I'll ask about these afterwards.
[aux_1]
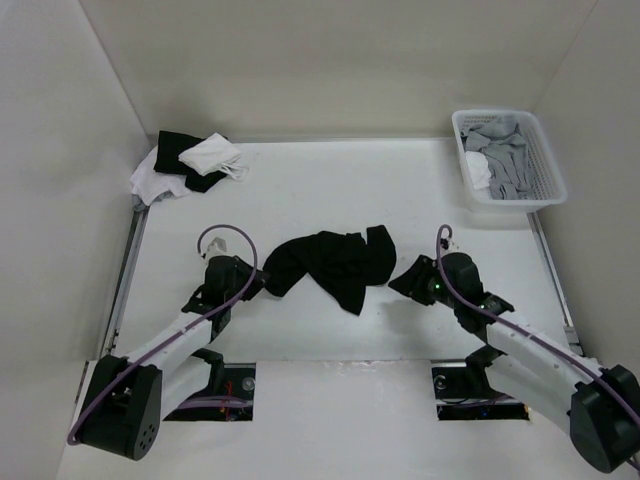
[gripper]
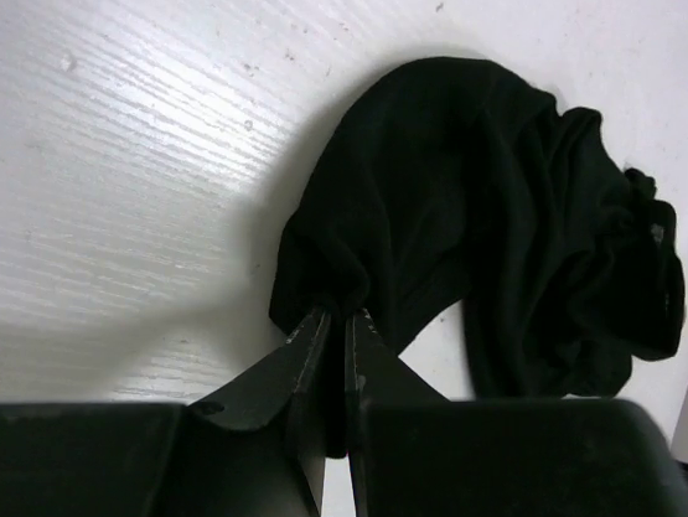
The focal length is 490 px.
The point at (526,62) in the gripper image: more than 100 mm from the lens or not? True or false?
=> true
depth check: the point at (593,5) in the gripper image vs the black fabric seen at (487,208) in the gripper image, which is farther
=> point at (593,5) in the gripper image
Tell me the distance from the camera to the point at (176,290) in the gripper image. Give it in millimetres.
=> 142
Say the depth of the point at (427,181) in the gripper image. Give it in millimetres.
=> 191
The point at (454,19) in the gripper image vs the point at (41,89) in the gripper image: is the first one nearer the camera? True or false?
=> false
